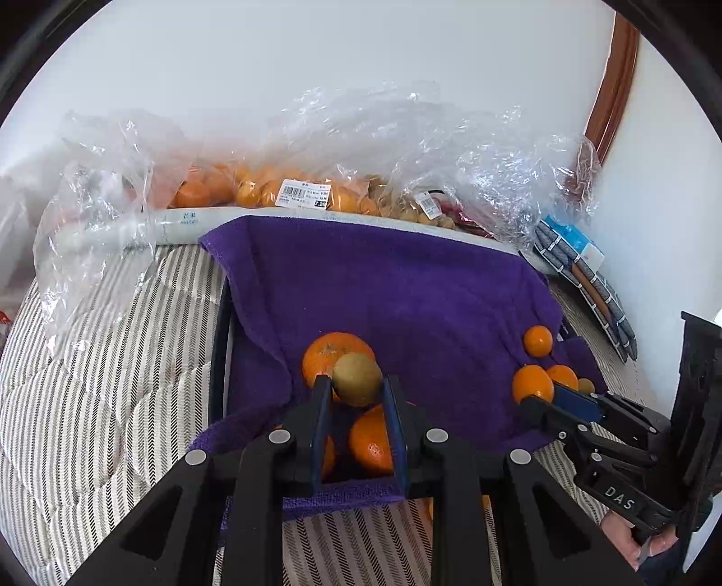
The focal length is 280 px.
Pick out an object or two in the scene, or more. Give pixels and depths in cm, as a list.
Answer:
- purple towel (406, 289): 24.5 cm
- small greenish-brown fruit (358, 379): 12.7 cm

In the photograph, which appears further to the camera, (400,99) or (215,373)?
(400,99)

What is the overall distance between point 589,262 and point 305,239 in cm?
49.6

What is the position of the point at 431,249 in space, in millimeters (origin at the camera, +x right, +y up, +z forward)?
(76, 65, 270)

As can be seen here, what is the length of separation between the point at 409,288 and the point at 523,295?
0.154 m

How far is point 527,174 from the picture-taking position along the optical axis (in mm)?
289

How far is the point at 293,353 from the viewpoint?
6.83 inches

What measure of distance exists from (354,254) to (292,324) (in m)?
0.092

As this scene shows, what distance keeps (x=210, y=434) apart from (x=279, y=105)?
34.9 cm

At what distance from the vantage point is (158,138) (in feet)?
0.564

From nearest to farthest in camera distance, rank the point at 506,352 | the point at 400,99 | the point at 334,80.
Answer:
the point at 506,352
the point at 334,80
the point at 400,99

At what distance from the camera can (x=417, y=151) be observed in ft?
1.058

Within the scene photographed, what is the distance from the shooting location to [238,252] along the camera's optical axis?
181 millimetres

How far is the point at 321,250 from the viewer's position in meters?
0.231

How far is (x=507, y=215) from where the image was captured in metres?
0.328

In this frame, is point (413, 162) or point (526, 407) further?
point (413, 162)

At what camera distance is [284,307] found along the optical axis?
0.197 meters

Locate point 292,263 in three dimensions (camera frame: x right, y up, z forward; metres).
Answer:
(-0.052, 0.041, 0.220)
